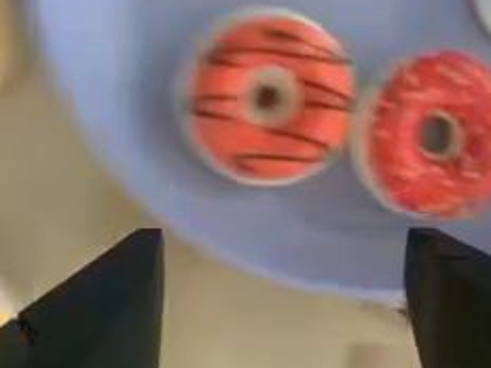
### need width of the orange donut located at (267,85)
about 47 mm

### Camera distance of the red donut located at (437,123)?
about 199 mm

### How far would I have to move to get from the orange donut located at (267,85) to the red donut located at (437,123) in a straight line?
about 51 mm

